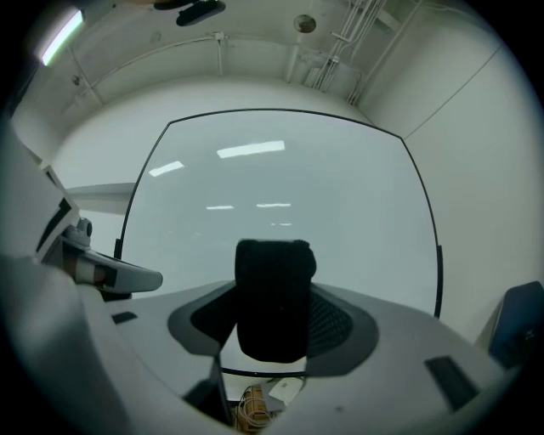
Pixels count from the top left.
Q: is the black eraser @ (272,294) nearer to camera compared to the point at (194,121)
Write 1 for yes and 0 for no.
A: 1
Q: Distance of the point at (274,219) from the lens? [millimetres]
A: Depth: 307 mm.
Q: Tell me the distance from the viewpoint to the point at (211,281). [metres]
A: Its depth is about 0.262 m.
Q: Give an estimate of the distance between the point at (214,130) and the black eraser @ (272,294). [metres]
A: Estimated: 0.549 m.
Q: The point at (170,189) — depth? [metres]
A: Looks like 0.333 m.
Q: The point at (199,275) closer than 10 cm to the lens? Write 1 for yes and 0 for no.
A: 0
